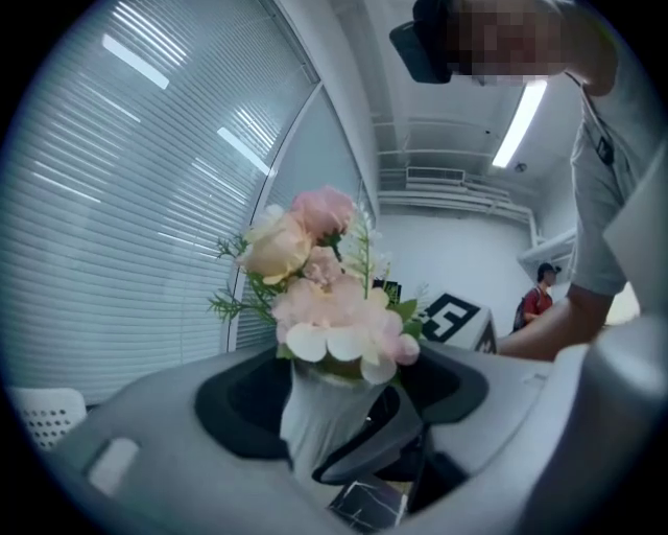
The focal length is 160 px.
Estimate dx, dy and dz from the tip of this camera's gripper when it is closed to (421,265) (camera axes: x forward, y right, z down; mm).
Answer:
(2280, 1348, -59)

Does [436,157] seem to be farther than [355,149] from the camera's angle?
Yes

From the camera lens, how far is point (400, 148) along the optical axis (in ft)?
6.35

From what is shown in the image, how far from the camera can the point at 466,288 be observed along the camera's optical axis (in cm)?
208.9

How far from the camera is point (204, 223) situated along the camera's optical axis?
383mm

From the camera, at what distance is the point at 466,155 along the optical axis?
5.716ft

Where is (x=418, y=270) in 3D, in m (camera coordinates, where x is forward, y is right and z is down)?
(2.389, 1.298, 0.062)

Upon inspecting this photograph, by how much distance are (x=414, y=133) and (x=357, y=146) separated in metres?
1.23

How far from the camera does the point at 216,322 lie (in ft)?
1.47

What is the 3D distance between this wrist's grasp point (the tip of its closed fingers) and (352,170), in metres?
1.62

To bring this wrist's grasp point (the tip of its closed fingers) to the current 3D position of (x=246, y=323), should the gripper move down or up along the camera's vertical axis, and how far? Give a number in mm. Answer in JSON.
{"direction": "down", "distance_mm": 173}

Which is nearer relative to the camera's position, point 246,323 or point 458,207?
point 246,323

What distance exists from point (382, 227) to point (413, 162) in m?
1.28

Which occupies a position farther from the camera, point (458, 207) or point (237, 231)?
point (458, 207)

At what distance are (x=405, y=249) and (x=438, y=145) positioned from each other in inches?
70.14

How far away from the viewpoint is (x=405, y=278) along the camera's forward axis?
2.41 metres

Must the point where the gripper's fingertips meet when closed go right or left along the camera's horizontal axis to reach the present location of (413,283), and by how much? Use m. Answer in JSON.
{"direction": "right", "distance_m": 1.203}

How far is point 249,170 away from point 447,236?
9.500 ft

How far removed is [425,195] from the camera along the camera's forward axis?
2.20m

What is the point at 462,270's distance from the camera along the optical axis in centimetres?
216.3

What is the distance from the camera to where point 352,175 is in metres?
1.41

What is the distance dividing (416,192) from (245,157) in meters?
2.52

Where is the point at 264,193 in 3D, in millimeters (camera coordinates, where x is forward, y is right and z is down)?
(559, -292, -288)

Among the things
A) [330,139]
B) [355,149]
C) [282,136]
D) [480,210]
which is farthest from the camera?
[480,210]

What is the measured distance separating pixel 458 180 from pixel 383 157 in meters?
1.25

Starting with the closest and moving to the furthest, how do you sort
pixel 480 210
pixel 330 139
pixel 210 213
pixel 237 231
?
pixel 210 213 → pixel 237 231 → pixel 330 139 → pixel 480 210

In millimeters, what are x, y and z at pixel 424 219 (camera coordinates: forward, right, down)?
(2553, 1546, -832)
